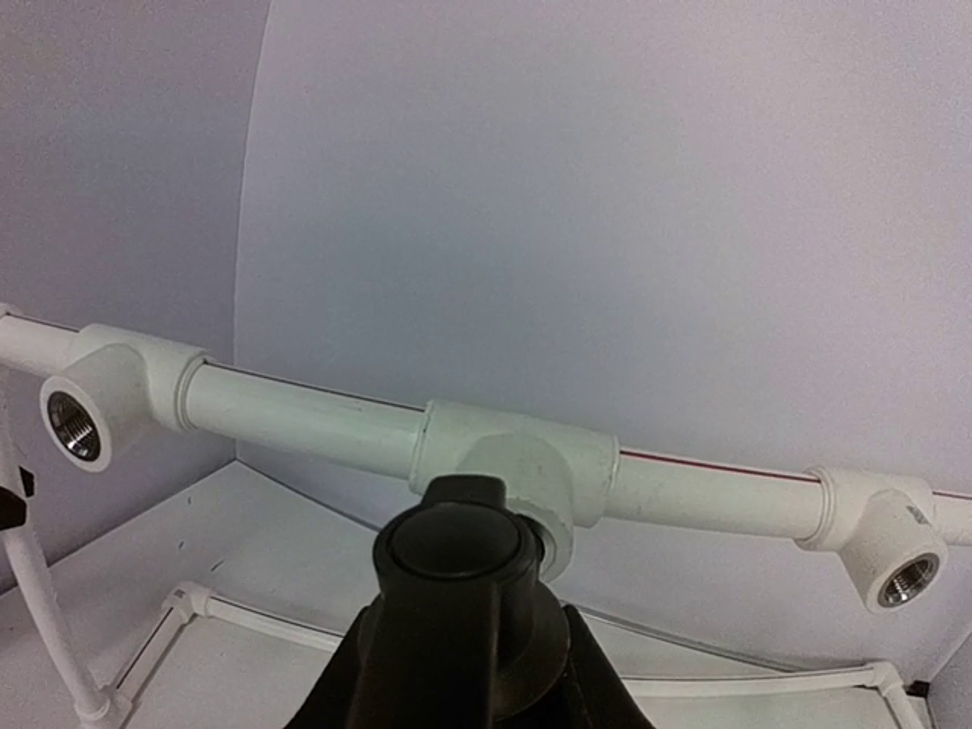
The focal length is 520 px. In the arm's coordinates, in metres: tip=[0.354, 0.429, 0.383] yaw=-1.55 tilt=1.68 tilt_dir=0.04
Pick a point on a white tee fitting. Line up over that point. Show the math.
White tee fitting: at (875, 524)
Spot straight below the gripper: (472, 631)
Gap right in the image ≈ 0.153 m
Gap up in the image ≈ 0.048 m
Image right, in the arm's axes = (cos(yaw), sin(yaw)) = (cos(-1.55), sin(-1.55)) = (0.021, -1.000)
Image up, in the arm's axes = (-sin(yaw), cos(yaw)) = (1.000, 0.021)
Move = gap right * image right + gap up * image up = 0.153 * (0.021, -1.000) + 0.048 * (1.000, 0.021) = (0.051, -0.152) m
New position = tip + move = (0.354, 0.429) + (0.051, -0.152) = (0.405, 0.277) m
Length of the move = sqrt(0.051^2 + (-0.152)^2) = 0.160 m
Lined up before the move (within 0.02 m)? 0.160 >= 0.02, so no
